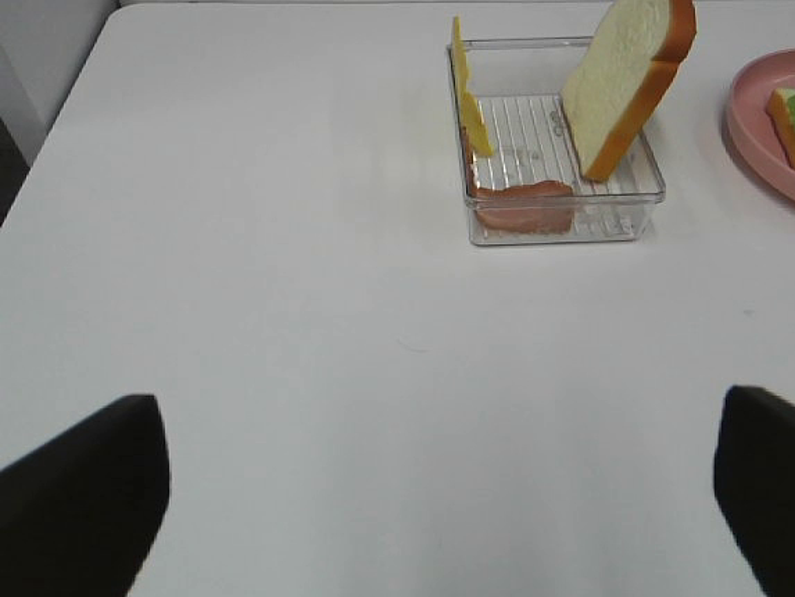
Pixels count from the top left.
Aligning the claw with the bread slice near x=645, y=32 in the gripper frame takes 0.143 m right and 0.050 m up.
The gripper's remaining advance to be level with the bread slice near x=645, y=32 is 0.384 m.
